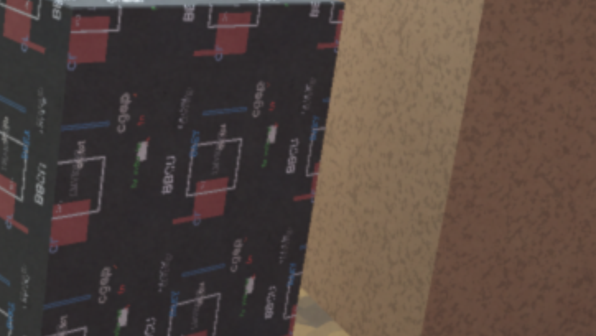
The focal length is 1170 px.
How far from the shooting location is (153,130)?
18.42 inches

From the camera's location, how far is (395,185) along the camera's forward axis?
0.591 meters

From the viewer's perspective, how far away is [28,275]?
46.1cm

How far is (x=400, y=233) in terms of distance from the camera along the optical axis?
0.587 metres

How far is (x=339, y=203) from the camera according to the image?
2.114ft

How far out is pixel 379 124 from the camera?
0.606m

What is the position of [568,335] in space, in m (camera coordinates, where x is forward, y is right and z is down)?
(0.612, 0.140, 0.086)

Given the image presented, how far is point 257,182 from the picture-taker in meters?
0.521

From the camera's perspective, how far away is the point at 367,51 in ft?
2.022

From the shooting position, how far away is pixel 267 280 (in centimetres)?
54.8
